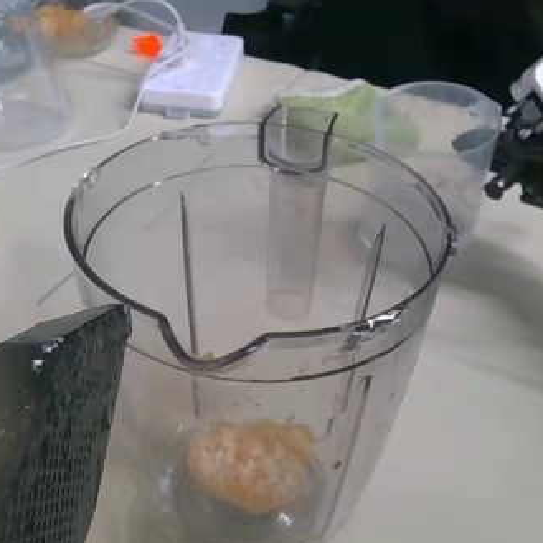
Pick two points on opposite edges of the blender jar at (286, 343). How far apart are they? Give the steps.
Real size ≈ 18.3 cm
Opposite edges: (232, 123), (334, 534)
Size in the image = √((334 - 232)² + (534 - 123)²) = 423 px
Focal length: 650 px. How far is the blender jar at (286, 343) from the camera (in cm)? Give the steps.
Depth = focal length · real size / size in the image = 650 · 18.3 / 423 = 28.1 cm
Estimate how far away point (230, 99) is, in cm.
70.6
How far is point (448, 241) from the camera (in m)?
0.207
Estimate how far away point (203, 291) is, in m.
0.299
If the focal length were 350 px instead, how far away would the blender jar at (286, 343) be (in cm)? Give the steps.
Depth = focal length · real size / size in the image = 350 · 18.3 / 423 = 15.1 cm
